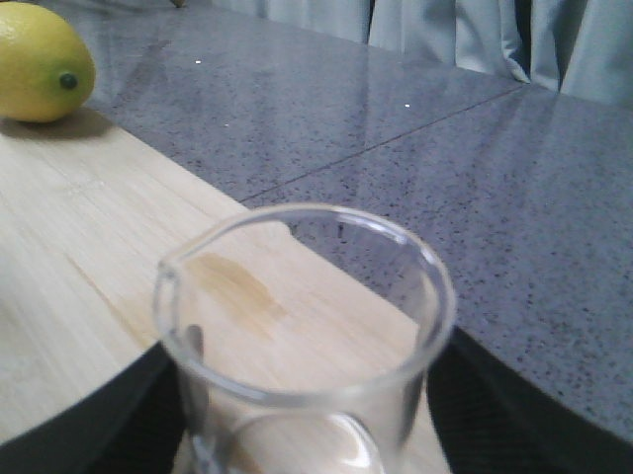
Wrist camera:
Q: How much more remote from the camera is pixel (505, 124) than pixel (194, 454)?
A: 0.249 meters
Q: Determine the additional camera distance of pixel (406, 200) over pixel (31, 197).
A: 0.044 meters
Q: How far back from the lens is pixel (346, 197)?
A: 0.265 meters
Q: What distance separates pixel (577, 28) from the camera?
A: 0.413 meters
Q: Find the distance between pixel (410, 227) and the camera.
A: 0.240 meters
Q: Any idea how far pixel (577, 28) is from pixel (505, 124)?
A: 0.130 meters
